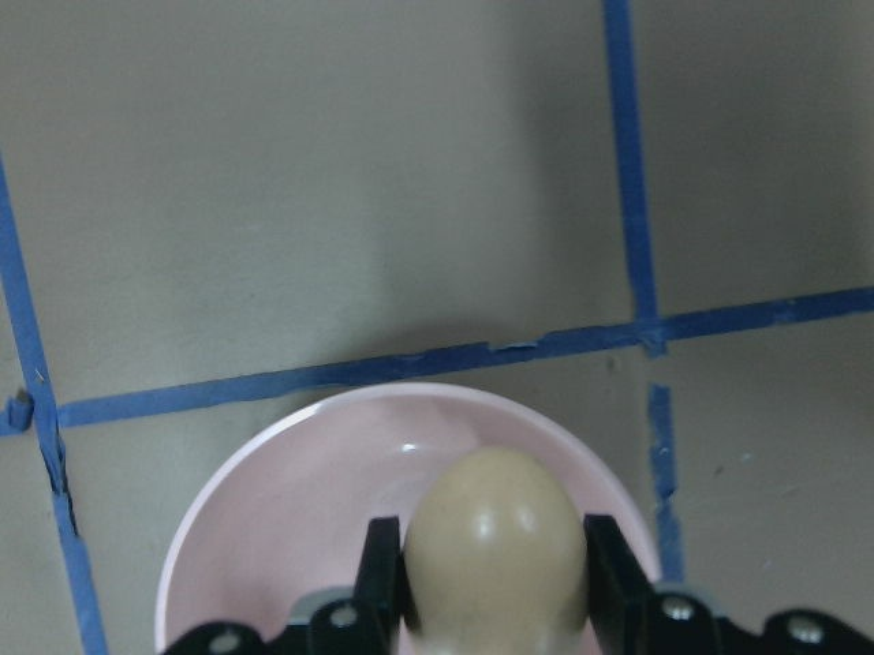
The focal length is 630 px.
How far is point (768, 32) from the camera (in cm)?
23.1
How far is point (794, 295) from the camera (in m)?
0.24
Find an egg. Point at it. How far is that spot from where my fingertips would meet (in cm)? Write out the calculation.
Where the fingertips would meet: at (489, 556), depth ~ 16.0 cm
Egg: at (496, 538), depth ~ 13.9 cm
Forward = object depth - fingertip depth = 13.9 - 16.0 = -2.1 cm
Right of the fingertips ~ 0.0 cm
Down from the fingertips ~ -1.2 cm
Distance = sqrt(forward**2 + right**2 + down**2) = sqrt((-2.1)**2 + 0.0**2 + (-1.2)**2) = 2.4 cm
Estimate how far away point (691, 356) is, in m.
0.25
